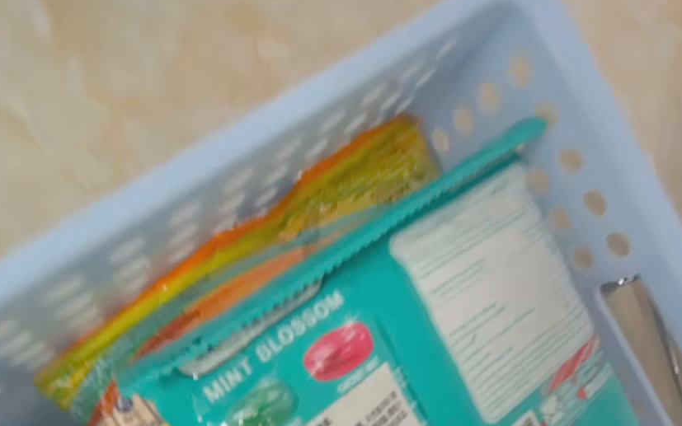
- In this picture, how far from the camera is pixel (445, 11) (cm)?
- Looks like 14.2 centimeters.
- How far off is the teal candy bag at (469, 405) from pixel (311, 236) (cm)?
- approx 6.1 centimeters
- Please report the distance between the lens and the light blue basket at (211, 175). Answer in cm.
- Its depth is about 11.3 centimeters.
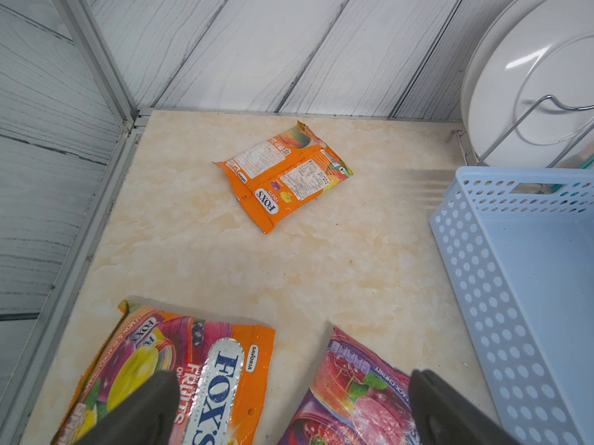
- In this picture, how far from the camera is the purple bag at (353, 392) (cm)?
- Looks like 22.6 centimeters.
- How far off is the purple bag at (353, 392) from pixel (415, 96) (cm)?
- approx 46.7 centimeters
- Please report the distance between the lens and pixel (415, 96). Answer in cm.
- Its depth is about 47.4 centimeters.
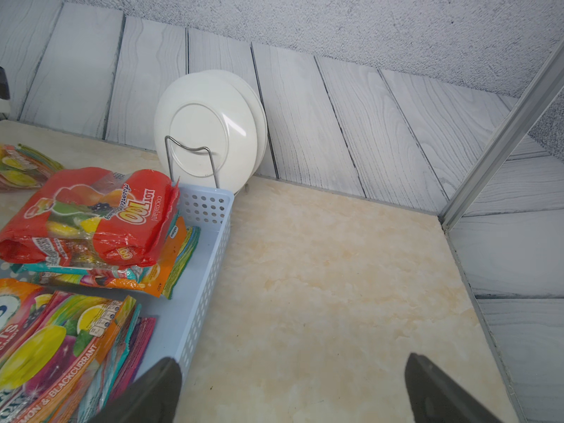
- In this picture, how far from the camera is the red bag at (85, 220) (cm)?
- Looks like 27.4 centimeters.
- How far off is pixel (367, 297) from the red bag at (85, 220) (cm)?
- approx 39.0 centimeters
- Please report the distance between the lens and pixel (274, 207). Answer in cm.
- Its depth is about 49.9 centimeters.
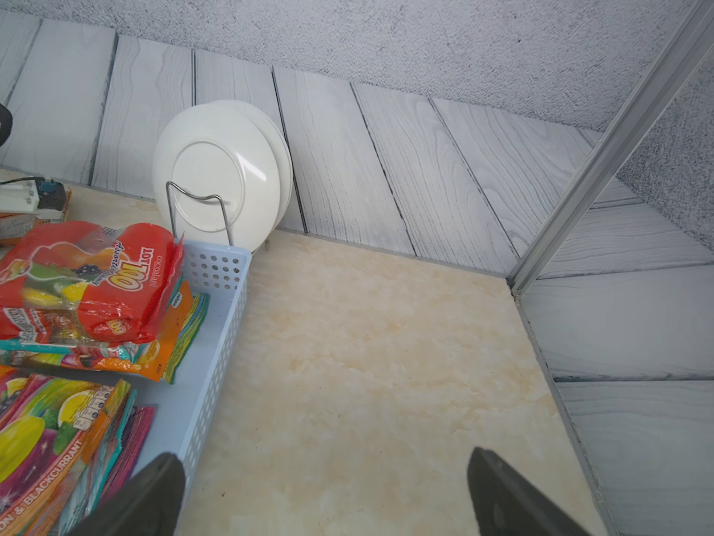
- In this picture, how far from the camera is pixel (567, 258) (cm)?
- Looks like 53.0 centimeters.
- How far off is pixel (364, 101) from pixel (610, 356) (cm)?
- approx 47.4 centimeters
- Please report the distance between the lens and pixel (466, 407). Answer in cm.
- Its depth is about 38.7 centimeters.
